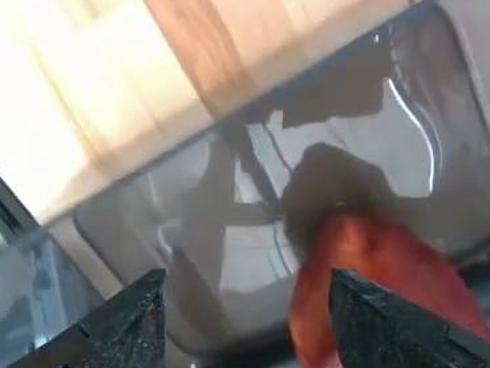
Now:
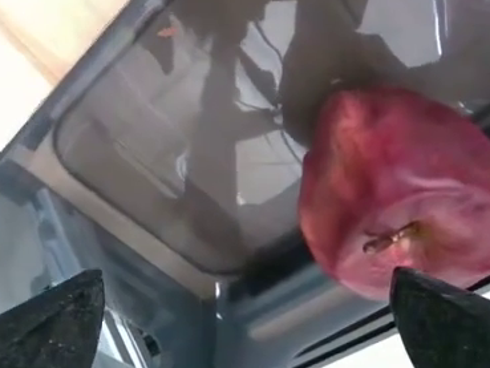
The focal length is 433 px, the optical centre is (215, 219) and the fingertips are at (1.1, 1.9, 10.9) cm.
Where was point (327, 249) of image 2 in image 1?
[311, 356]
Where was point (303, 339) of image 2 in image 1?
out of view
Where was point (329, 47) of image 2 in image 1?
[336, 169]
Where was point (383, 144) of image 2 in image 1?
[377, 273]
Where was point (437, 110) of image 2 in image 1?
[423, 252]
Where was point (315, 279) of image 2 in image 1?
out of view
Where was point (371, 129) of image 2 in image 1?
[368, 259]
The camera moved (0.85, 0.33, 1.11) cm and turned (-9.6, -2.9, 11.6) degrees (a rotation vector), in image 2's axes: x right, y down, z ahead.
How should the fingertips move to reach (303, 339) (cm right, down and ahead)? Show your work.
Same point in image 1: out of view, so can't triangulate
Depth ≈ 21.8 cm
Right of the camera = (x − centre x) × depth ÷ focal length = (303 − 215) × 21.8 ÷ 433 = 4.4 cm
Down from the camera = (y − centre y) × depth ÷ focal length = (339 − 219) × 21.8 ÷ 433 = 6.0 cm
Offset = (right, down, depth) − fingertips = (4.4, 6.0, 21.8) − (1.1, 1.9, 10.9) = (3.3, 4.1, 10.9) cm
Between the fingers? no
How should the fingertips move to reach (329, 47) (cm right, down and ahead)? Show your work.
Same point in image 1: (336, 169)
Lens distortion: small, but the parallax is too slight for a reliable depth
Depth ≈ 15.9 cm
Right of the camera = (x − centre x) × depth ÷ focal length = (329 − 215) × 15.9 ÷ 433 = 4.2 cm
Down from the camera = (y − centre y) × depth ÷ focal length = (47 − 219) × 15.9 ÷ 433 = -6.3 cm
Offset = (right, down, depth) − fingertips = (4.2, -6.3, 15.9) − (1.1, 1.9, 10.9) = (3.1, -8.2, 5.0) cm
Between the fingers? no
